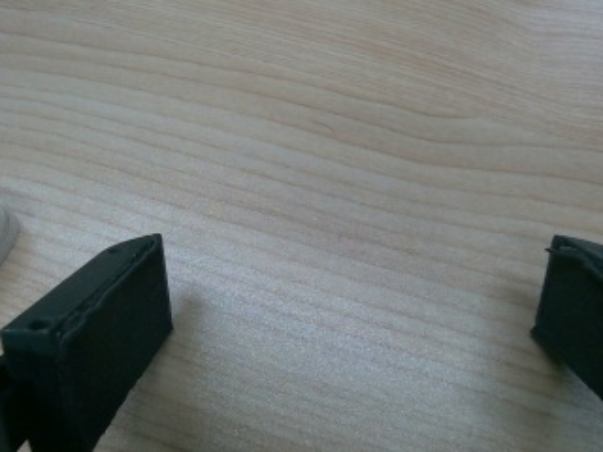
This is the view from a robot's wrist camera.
> So how far away from us is the spot at pixel (447, 130) in this picture in cm?
12.2 centimetres
> Checking: how far is the spot at pixel (87, 70) from the spot at pixel (138, 257) in cm?
9.6 centimetres
> How far is the spot at pixel (326, 368) from me, looking through this camera in cm?
9.3 centimetres
> which of the spot at pixel (87, 70) and the spot at pixel (166, 407) does the camera see from farther away
the spot at pixel (87, 70)
> Compute the depth of the spot at pixel (138, 257) in camera coordinates. Report lengths in cm.
7.6 centimetres
> Tell me how far into the scene the spot at pixel (498, 145) sits, measured from the camera. Report lengths in cm.
11.9 centimetres
